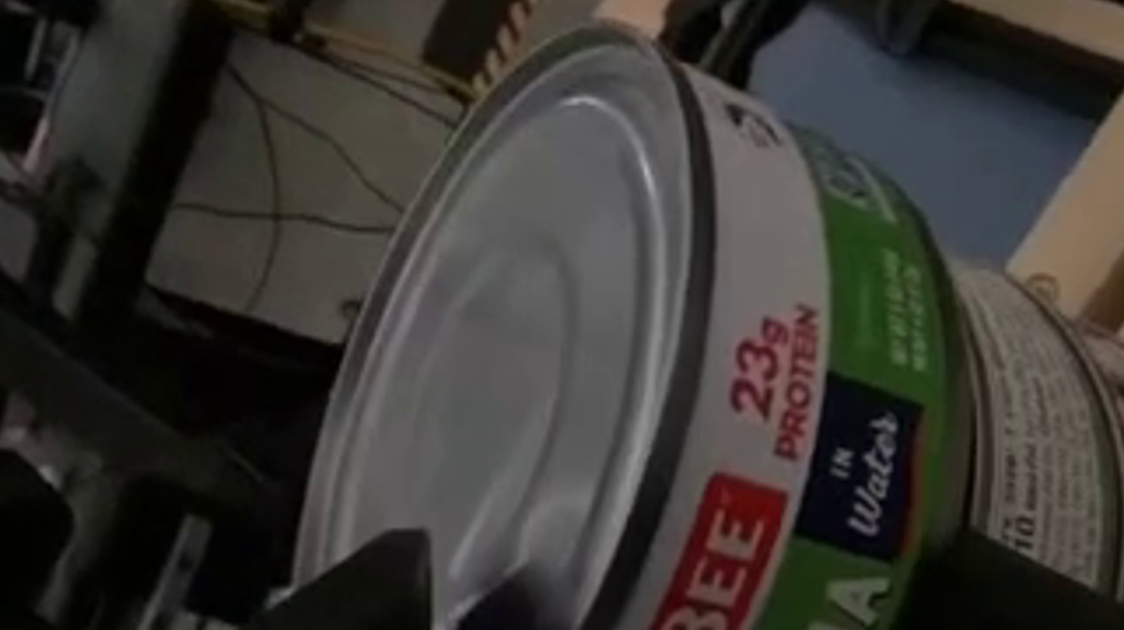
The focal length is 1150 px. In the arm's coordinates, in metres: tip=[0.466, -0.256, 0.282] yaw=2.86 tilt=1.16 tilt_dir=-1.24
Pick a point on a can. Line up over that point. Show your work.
Can: at (653, 390)
Where the gripper would land: (678, 560)
Error right in the image ≈ 0.015 m (measured in the arm's xy plane; from this camera angle, the point appears left of the landing spot)
Error up in the image ≈ 0.006 m
Image right, in the arm's axes = (cos(yaw), sin(yaw)) = (cos(2.86), sin(2.86)) = (-0.961, 0.278)
Image up, in the arm's axes = (-sin(yaw), cos(yaw)) = (-0.278, -0.961)
Move = error right * image right + error up * image up = 0.015 * (-0.961, 0.278) + 0.006 * (-0.278, -0.961) = (-0.016, -0.002) m
Target = tip + move = (0.466, -0.256) + (-0.016, -0.002) = (0.450, -0.258) m
Distance to move = sqrt((-0.016)^2 + (-0.002)^2) = 0.016 m
Lined up to begin with (within 0.02 m)? 0.016 < 0.02, so yes
